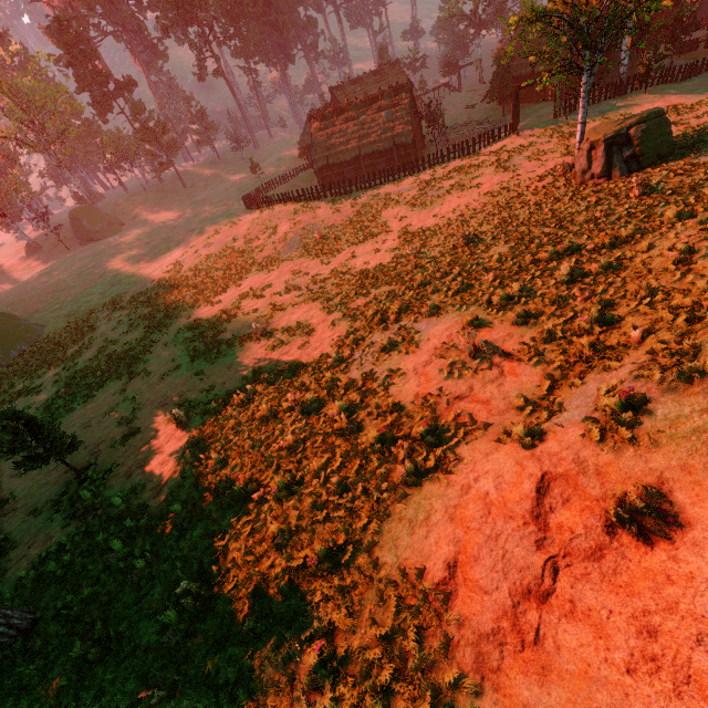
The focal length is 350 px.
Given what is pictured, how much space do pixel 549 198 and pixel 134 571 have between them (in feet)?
72.7

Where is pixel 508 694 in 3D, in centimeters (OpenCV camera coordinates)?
(178, 393, 409)

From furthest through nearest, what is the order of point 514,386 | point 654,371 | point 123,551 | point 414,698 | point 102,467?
point 102,467 → point 123,551 → point 514,386 → point 654,371 → point 414,698

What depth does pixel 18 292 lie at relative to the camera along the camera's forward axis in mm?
44156

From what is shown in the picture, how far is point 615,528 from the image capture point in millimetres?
4539

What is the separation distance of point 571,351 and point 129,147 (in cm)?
7488

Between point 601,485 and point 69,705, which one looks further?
point 69,705

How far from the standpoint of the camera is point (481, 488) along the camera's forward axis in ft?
19.5

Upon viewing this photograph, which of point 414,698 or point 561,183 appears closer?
point 414,698

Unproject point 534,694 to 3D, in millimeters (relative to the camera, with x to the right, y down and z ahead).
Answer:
(2029, 3816, 3971)

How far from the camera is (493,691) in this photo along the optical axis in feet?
13.7

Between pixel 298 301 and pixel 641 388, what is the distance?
16.5 m

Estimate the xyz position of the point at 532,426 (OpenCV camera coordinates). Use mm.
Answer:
(3103, 1259, 6148)

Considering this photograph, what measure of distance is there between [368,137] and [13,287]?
51.5m

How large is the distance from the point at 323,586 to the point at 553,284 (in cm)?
1000

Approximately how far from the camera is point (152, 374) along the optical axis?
18.7 m

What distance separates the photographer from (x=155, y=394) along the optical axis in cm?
1675

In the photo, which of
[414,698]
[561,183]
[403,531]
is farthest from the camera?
[561,183]

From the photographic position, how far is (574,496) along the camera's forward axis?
4996mm

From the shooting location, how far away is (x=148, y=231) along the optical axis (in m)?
51.2

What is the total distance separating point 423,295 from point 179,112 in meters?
93.1

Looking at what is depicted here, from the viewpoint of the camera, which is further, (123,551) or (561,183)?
(561,183)

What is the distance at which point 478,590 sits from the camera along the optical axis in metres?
5.01
